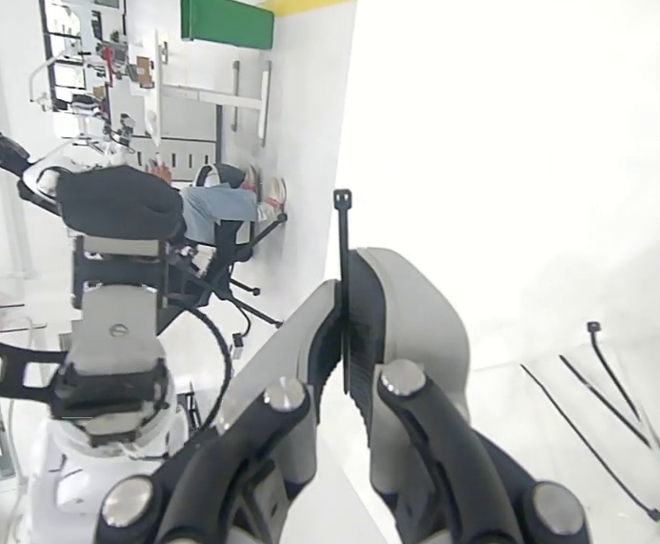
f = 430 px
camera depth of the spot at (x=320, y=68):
194 cm
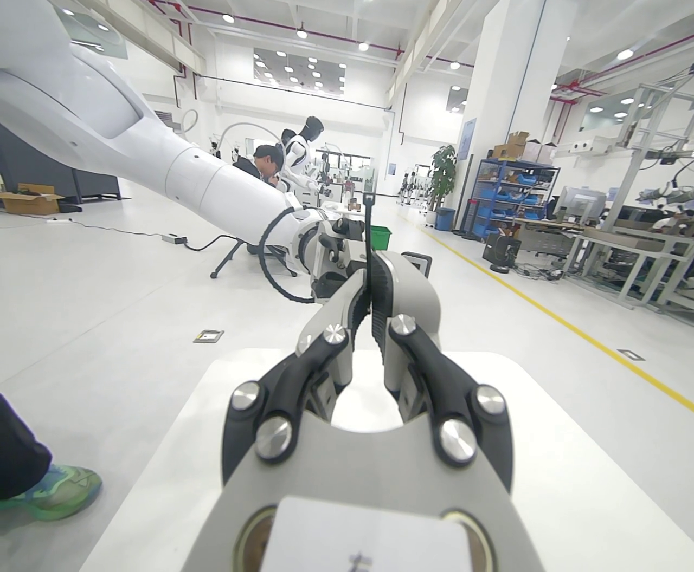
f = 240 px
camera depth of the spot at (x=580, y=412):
128 cm
